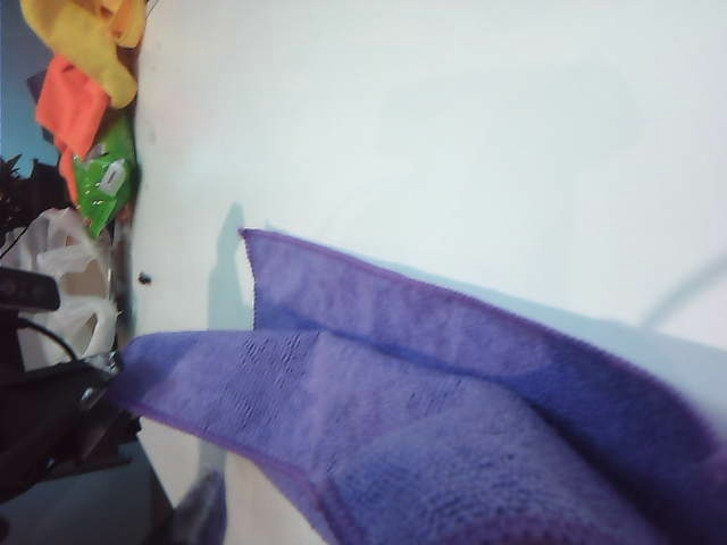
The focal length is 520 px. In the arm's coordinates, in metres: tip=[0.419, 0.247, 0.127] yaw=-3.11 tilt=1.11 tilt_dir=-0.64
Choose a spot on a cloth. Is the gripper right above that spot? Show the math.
Cloth: pixel (339, 397)
Spot straight below the gripper: (541, 431)
Gap right in the picture ≈ -0.095 m
Gap up in the picture ≈ -0.010 m, after correcting for the viewing angle (in raw pixels, the point is above the landing spot)
Picture right, in the arm's axes = (cos(yaw), sin(yaw)) = (cos(-3.11), sin(-3.11)) = (-1.000, -0.032)
Picture up, in the arm's axes = (-sin(yaw), cos(yaw)) = (0.032, -1.000)
Move = gap right × picture right + gap up × picture up = -0.095 × (-1.000, -0.032) + (-0.010) × (0.032, -1.000) = (0.095, 0.013) m
Target = tip + move = (0.419, 0.247) + (0.095, 0.013) = (0.514, 0.260) m
Distance to move = √(0.095² + 0.013²) = 0.096 m
Lined up (within 0.02 m)? 0.096 ≥ 0.02, so no
